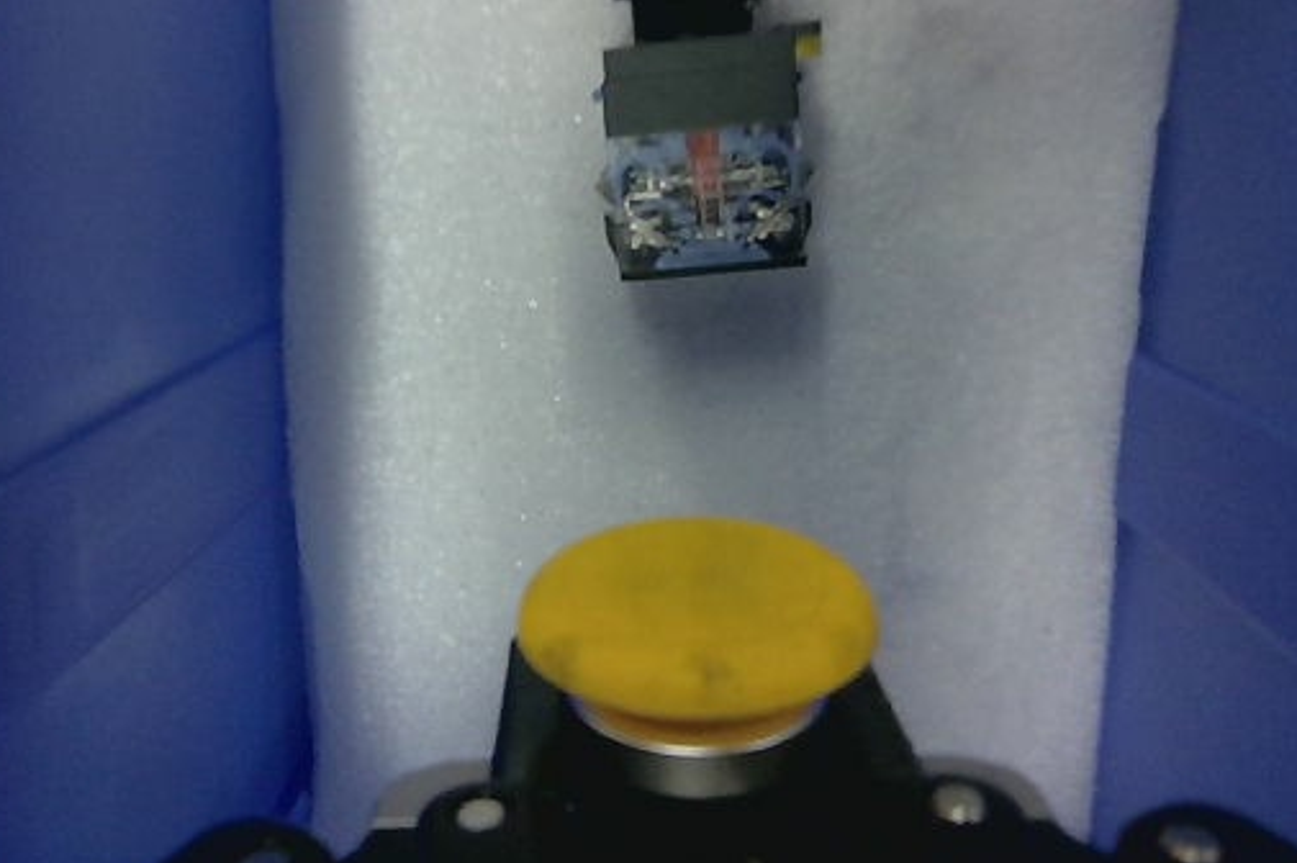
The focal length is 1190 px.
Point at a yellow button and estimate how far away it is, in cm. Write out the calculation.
Position in the image: (681, 622)
Opposite edges: (520, 626), (877, 626)
Apparent span = 877 - 520 = 357 px
True span ~ 4.1 cm
Distance = focal length * true span / apparent span = 1190 * 4.1 / 357 = 13.7 cm
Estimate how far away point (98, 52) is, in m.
0.172
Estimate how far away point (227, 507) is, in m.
0.214
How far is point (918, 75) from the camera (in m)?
0.227
